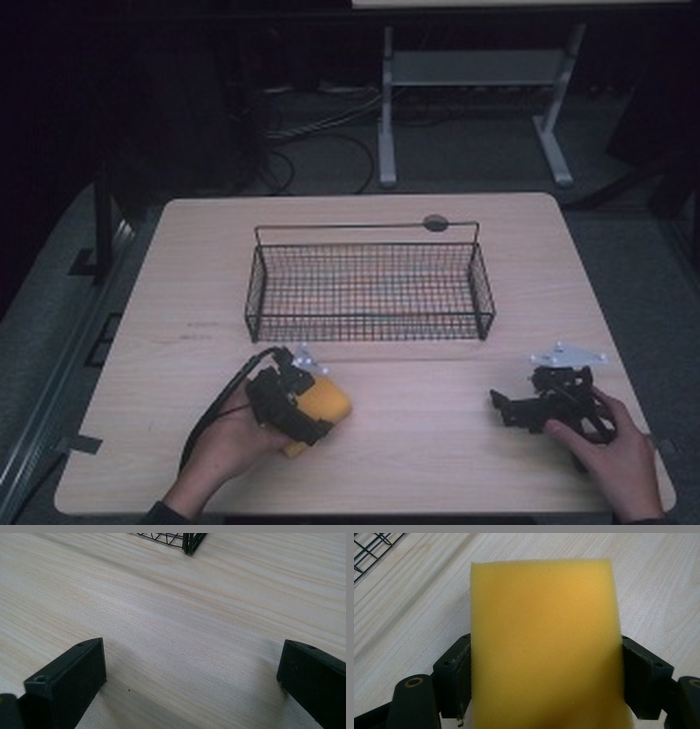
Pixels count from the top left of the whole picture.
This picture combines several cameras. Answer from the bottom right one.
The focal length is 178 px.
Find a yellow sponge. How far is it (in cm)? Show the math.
Position in the image: (543, 643)
Endpoints: (471, 646), (621, 644)
Span in pixels = sqrt((621 - 471)**2 + (646 - 644)**2) = 150 px
Physical span ~ 6.7 cm
Depth = focal length * physical span / span in pixels = 178 * 6.7 / 150 = 8.0 cm
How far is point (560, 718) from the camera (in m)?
0.074
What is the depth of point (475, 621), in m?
0.078
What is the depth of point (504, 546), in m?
0.126
